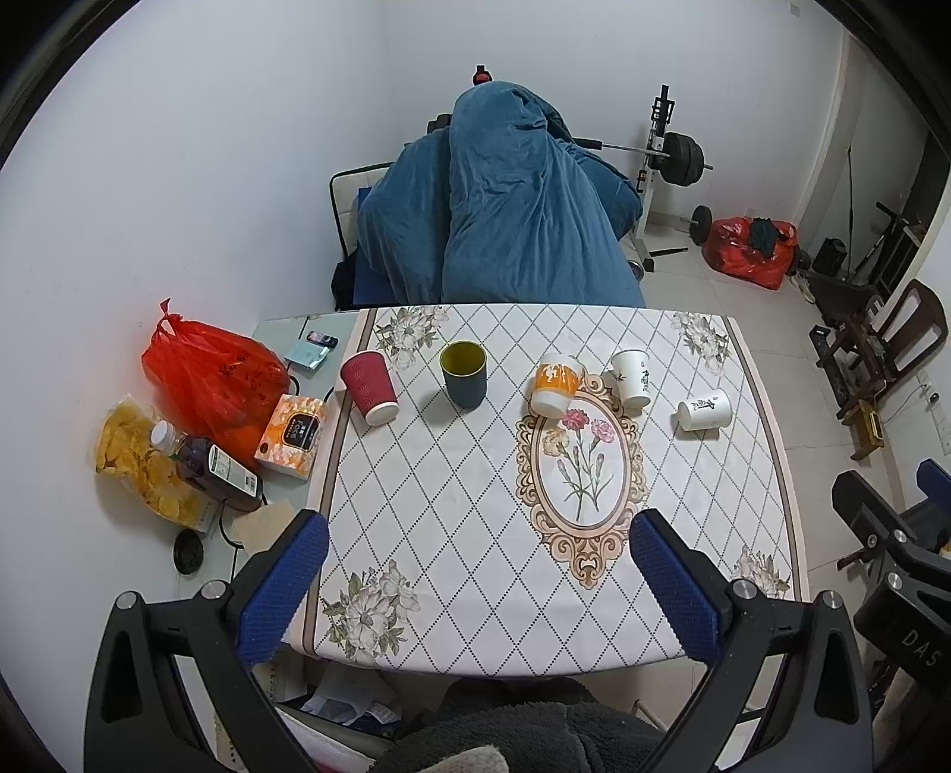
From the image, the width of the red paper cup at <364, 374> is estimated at seven centimetres.
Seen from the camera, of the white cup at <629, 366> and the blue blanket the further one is the blue blanket.
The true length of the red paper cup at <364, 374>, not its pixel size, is thirteen centimetres.
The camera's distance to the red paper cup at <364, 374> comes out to fifty-nine centimetres.
